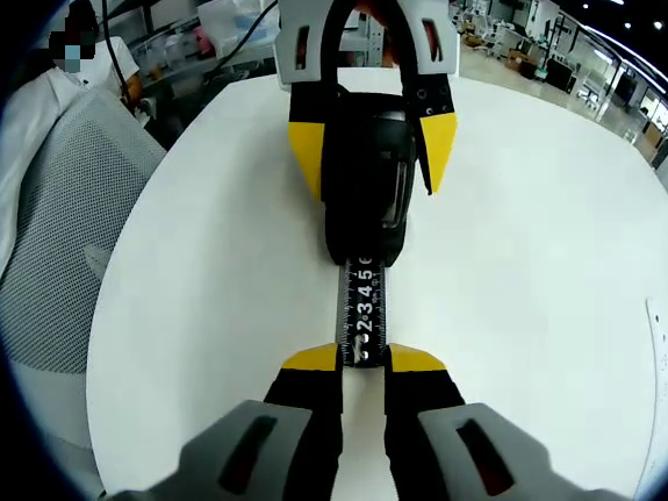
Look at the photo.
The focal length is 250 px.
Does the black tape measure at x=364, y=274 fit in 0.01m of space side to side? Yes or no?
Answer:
No
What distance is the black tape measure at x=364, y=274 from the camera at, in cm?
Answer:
13.3cm
